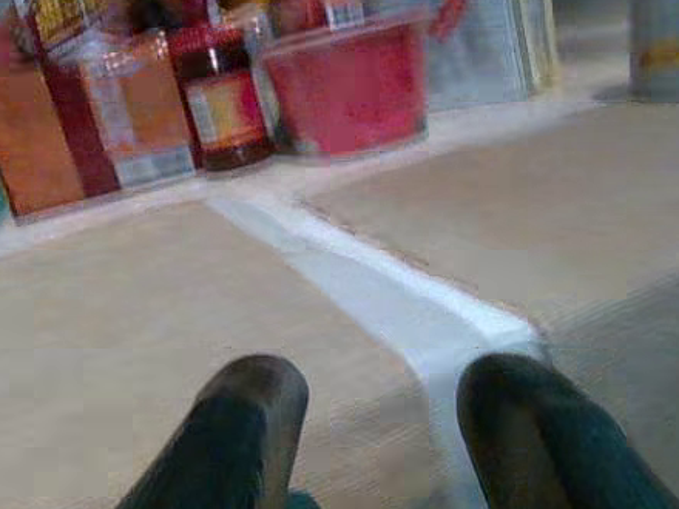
[request] To tow the dark-lidded jar closer to the centre of the photo, which side of it should the rope be tied to, right or left?
[reply] right
[request] Which way should the wrist camera pan, left or right, to push the dark-lidded jar out of the image soonest?
[reply] right
